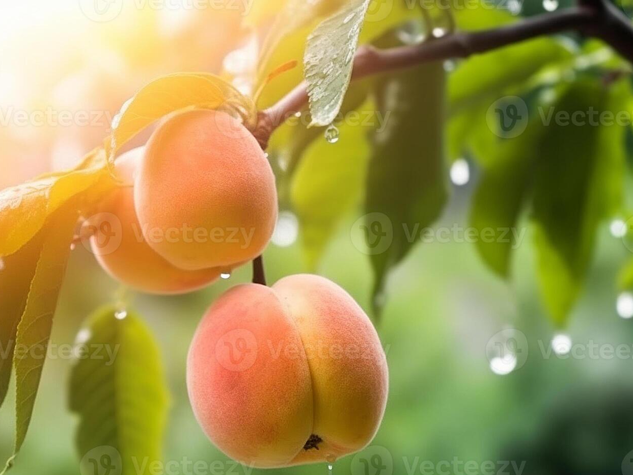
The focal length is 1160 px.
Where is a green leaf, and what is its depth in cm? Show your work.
Position in the image: (40, 319)
Opposite edges: (2, 474), (62, 208)
Size in the image = √((62 − 2)² + (474 − 208)²) = 273 px
Physical size ≈ 9.1 cm
Depth = focal length × physical size / size in the image = 1160 × 9.1 / 273 = 38.7 cm
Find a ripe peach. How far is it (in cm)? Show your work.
Position in the image: (286, 373)
Opposite edges: (188, 363), (387, 384)
Size in the image = √((387 − 188)² + (384 − 363)²) = 200 px
Physical size ≈ 6.9 cm
Depth = focal length × physical size / size in the image = 1160 × 6.9 / 200 = 40.0 cm
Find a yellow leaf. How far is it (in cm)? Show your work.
Position in the image: (173, 101)
Opposite edges: (105, 138), (231, 85)
Size in the image = √((231 − 105)² + (138 − 85)²) = 137 px
Physical size ≈ 4.7 cm
Depth = focal length × physical size / size in the image = 1160 × 4.7 / 137 = 39.8 cm
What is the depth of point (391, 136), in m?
0.573
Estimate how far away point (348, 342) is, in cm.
40.0
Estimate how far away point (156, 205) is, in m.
0.398
